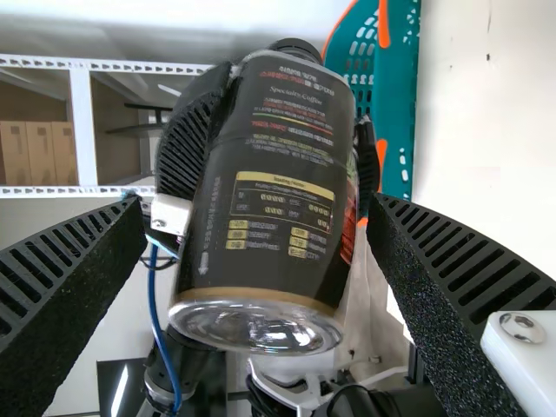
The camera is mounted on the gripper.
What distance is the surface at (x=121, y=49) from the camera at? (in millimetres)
~1194 millimetres
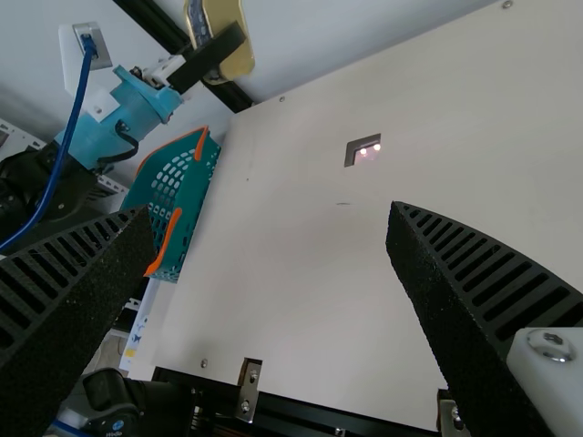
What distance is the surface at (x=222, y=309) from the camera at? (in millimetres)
~614 millimetres
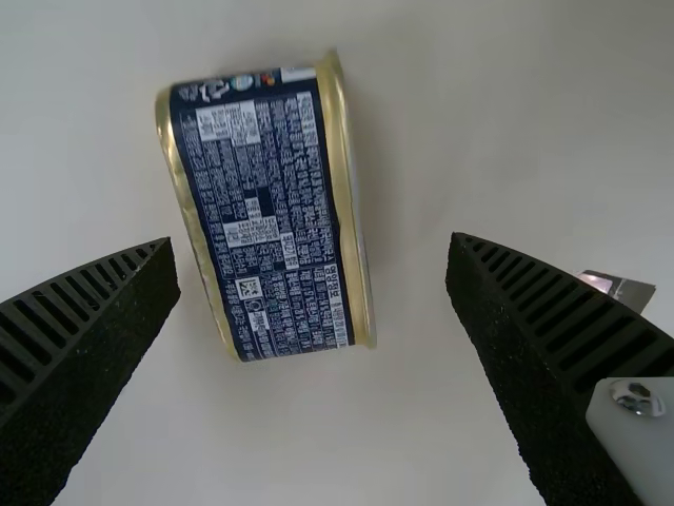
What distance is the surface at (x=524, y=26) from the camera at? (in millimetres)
~159 millimetres
